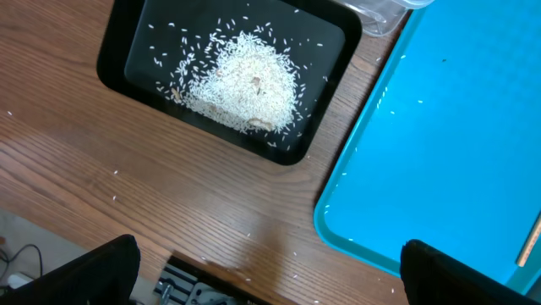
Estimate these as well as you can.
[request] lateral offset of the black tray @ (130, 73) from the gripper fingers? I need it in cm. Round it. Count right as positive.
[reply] -18
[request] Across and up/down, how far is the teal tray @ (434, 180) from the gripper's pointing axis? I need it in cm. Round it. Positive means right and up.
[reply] [+21, -11]
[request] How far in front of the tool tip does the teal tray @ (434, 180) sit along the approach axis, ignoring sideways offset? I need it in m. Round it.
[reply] 0.23
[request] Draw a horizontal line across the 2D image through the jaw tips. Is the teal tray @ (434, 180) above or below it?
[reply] above
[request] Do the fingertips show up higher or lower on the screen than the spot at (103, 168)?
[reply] lower
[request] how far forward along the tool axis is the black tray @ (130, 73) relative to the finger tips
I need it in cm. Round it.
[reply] 29
